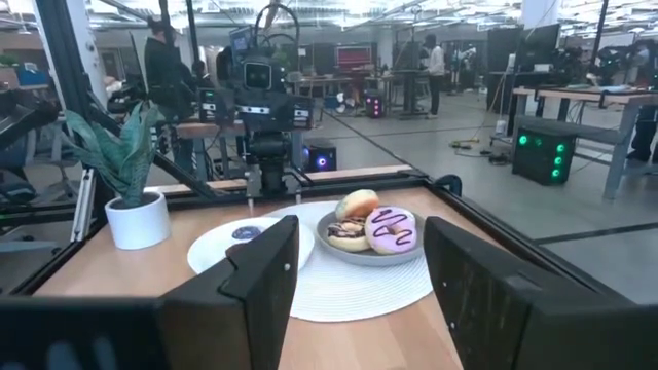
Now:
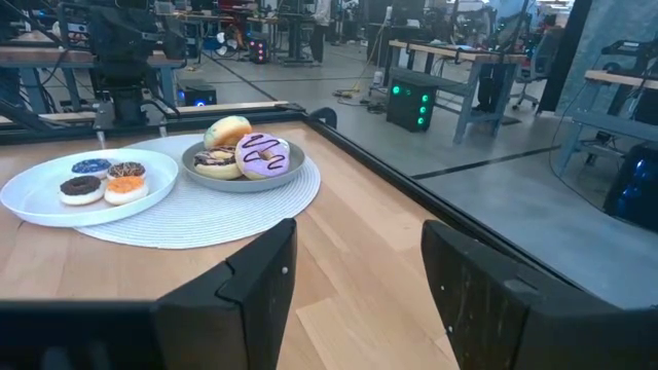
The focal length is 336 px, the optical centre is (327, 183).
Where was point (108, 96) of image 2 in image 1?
[258, 168]
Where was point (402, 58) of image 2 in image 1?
[529, 105]
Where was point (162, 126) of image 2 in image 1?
[298, 194]
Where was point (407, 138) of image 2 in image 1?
[539, 192]
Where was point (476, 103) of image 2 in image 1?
[630, 150]
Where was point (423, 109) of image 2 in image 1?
[558, 160]
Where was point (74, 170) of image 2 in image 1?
[234, 236]
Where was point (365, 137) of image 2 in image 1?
[487, 191]
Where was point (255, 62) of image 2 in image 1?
[371, 117]
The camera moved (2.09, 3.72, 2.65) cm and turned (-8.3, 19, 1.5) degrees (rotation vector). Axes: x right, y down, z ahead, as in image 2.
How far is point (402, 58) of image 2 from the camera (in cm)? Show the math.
In image 1: (529, 105)
Lens distortion: small
With the camera's turn undone = (529, 105) rotated by (8.3, -19, -1.5) degrees = (401, 61)
Shift in y = 61 − 58 = 3 px, too small to triangulate
Depth ≈ 407.0 cm
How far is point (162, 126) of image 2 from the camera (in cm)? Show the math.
In image 1: (298, 194)
Lens distortion: small
With the camera's turn undone = (298, 194) rotated by (8.3, -19, -1.5) degrees = (177, 146)
Shift in y = 146 − 126 = 20 px
Pixels from centre = 146 − 183 = -37 px
Depth = (focal length × move down − pixels from centre × move ahead) ÷ shift = (336 × 3.72 − (-37) × 2.65) ÷ 20 = (1249.92 − (-98.05)) ÷ 20 = 1347.97 ÷ 20 = 67.4 cm
